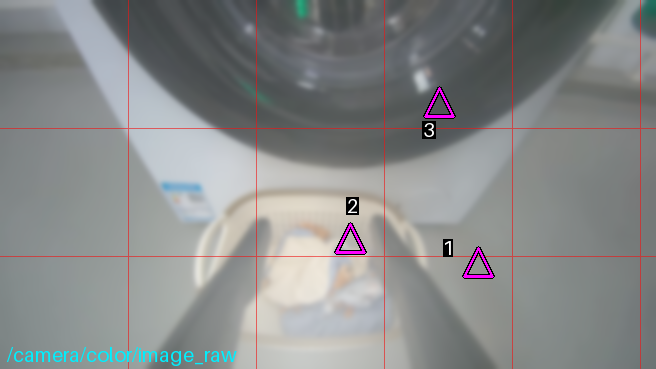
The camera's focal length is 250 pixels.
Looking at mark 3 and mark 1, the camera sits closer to mark 3.
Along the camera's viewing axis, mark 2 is 481 millimetres out.
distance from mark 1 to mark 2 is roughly 260 millimetres
